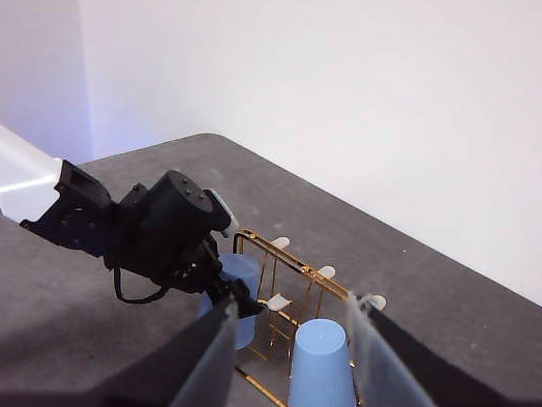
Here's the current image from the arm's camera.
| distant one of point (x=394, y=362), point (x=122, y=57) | Point (x=122, y=57) |
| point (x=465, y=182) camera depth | 83.0 cm |
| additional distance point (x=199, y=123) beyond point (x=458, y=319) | 50.6 cm |
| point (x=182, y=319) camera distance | 69.7 cm |
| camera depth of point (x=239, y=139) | 118.6 cm |
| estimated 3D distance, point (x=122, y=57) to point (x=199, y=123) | 32.3 cm |
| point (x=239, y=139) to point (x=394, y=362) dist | 111.6 cm |
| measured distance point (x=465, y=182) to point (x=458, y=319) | 24.6 cm |
